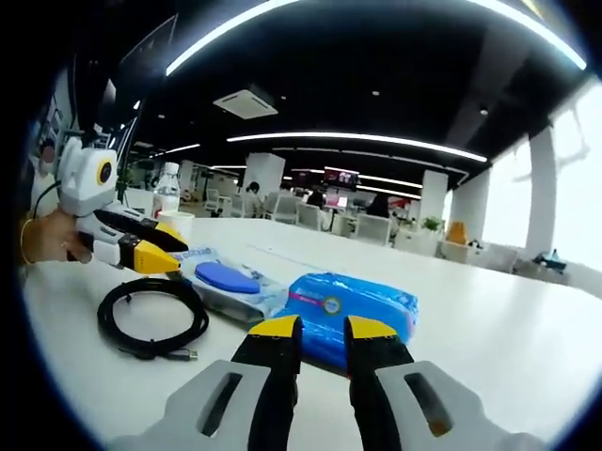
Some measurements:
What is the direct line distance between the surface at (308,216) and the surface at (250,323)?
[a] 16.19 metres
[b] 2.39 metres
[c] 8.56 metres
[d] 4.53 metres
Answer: [b] 2.39 metres
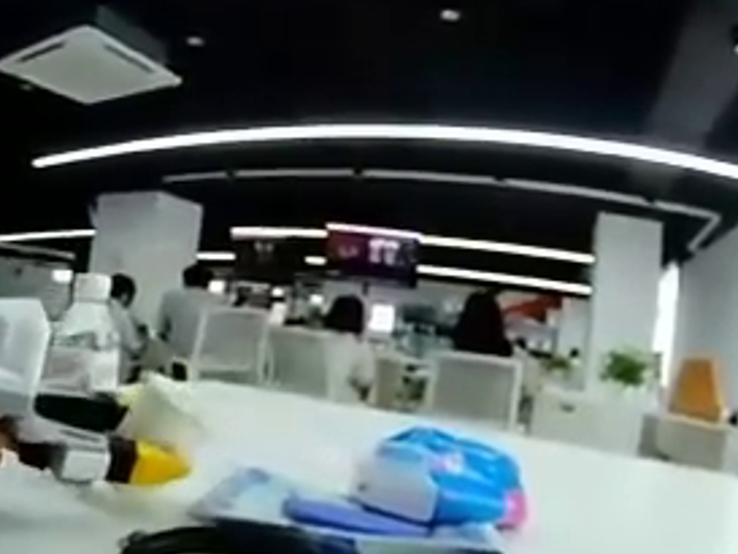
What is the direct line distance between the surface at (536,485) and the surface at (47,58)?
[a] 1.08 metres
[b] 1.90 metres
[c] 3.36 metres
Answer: [c] 3.36 metres
